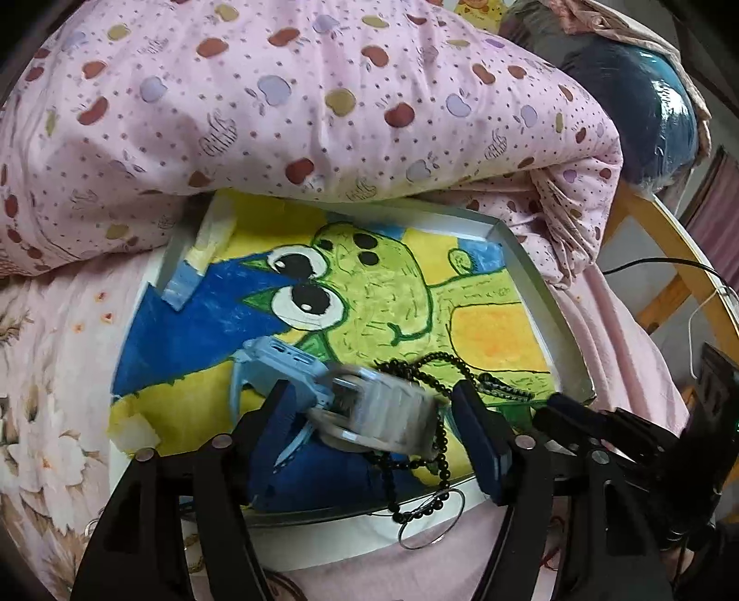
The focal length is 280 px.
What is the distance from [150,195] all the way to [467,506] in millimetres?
295

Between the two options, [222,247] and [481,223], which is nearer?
[222,247]

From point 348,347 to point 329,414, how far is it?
7.6 centimetres

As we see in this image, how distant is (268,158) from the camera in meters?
0.138

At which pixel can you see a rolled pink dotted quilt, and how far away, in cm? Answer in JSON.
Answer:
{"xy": [300, 107], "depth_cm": 12.5}

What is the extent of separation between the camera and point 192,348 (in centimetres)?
15.8

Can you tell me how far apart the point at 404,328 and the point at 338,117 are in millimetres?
159

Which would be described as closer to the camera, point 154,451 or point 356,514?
point 154,451

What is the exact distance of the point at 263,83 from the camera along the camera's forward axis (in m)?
0.107

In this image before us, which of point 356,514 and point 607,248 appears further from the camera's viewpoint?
point 607,248

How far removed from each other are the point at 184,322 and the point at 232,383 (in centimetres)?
7.4

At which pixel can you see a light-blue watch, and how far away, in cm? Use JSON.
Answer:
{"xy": [277, 361], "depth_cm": 13.6}

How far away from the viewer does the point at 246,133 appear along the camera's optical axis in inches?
4.70

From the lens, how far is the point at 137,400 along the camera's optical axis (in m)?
0.102

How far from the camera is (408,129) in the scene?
0.152 metres

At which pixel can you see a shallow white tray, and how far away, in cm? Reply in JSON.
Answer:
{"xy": [531, 296], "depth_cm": 28.3}

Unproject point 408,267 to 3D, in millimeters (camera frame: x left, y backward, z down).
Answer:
(-35, -262, -41)

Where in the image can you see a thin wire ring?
(430, 527)

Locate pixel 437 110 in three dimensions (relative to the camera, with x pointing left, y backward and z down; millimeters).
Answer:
(-43, -146, -130)

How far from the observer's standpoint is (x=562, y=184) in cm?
26.0

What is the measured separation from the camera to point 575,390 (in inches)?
8.68
